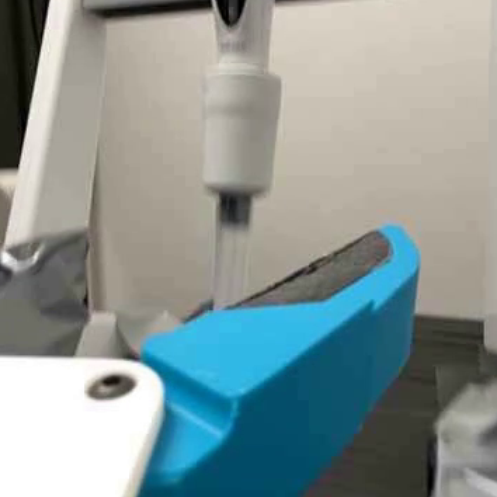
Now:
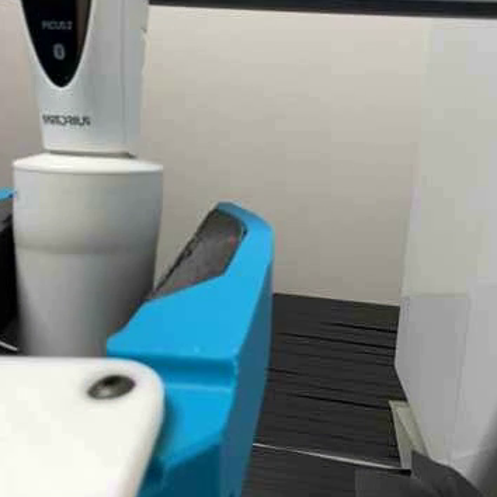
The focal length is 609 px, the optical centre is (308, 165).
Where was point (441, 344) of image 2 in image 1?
out of view
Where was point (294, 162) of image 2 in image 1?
[392, 205]
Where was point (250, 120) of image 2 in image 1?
[352, 170]
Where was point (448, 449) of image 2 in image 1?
out of view
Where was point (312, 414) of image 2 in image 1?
[409, 391]
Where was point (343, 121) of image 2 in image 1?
[435, 166]
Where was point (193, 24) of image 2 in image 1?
[302, 92]
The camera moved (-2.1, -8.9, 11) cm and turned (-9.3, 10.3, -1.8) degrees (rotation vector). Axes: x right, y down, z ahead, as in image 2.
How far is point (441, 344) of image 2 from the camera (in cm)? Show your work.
Match in image 1: out of view, so can't triangulate
Depth by eye ≈ 38.4 cm
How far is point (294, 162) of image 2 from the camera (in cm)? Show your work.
Match in image 1: (392, 205)
Lens distortion: small
Without the rotation = (392, 205) rotated by (9.3, -10.3, 1.8) degrees = (282, 107)
Shift in y = 107 - 162 = -55 px
Pixels from centre = 107 - 165 = -58 px
Depth = (focal length * move down - pixels from centre * move ahead) / shift = (609 * (-8.9) - (-58) * 11) / (-55) = (-5420.1 - (-638)) / (-55) = -4782.1 / (-55) = 86.9 cm
